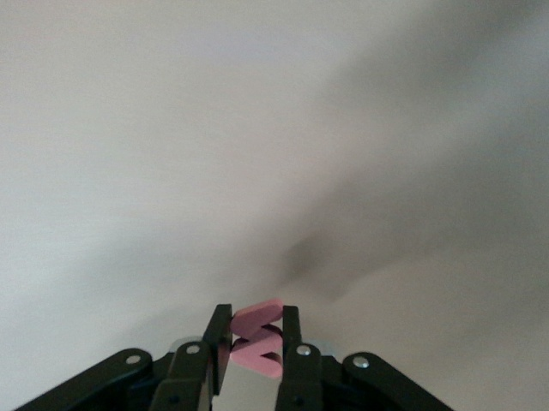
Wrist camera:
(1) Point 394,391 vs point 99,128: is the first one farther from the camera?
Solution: No.
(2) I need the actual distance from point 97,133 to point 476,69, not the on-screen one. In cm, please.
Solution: 22.3cm.
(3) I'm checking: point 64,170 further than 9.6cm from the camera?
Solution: Yes.
